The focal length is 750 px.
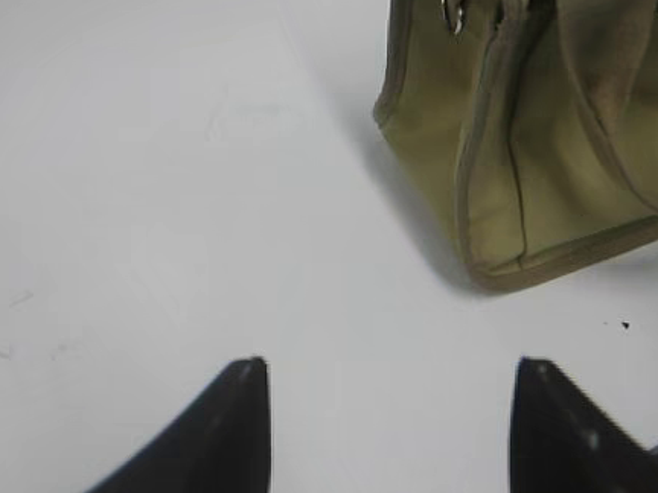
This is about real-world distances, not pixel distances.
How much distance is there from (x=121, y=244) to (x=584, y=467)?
0.360 meters

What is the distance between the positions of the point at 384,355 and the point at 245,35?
0.282 metres

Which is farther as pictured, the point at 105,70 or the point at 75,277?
the point at 105,70

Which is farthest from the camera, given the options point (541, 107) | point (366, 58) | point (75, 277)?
point (366, 58)

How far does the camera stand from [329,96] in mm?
489

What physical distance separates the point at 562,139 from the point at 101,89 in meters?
0.316

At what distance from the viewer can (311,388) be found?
353 mm

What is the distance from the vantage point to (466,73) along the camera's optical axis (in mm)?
359

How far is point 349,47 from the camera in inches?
20.60

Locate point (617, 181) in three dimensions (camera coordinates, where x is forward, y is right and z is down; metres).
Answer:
(0.319, 0.126, -0.028)

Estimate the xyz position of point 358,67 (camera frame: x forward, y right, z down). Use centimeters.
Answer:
(50.9, 2.0, -12.3)

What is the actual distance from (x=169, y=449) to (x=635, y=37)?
0.259m

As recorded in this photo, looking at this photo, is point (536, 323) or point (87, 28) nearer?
point (536, 323)

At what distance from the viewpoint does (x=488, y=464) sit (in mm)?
325

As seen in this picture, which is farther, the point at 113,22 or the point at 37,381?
the point at 113,22

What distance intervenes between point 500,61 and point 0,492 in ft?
0.890

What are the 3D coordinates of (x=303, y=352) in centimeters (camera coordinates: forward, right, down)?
(36.6, -1.2, 5.1)

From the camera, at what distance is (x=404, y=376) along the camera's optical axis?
0.355 metres

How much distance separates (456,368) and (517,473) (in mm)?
246

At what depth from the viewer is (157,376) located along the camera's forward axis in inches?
14.25

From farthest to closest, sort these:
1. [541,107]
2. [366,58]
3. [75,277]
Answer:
1. [366,58]
2. [75,277]
3. [541,107]

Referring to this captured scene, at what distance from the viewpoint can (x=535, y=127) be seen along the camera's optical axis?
0.320 metres

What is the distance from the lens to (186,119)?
480mm
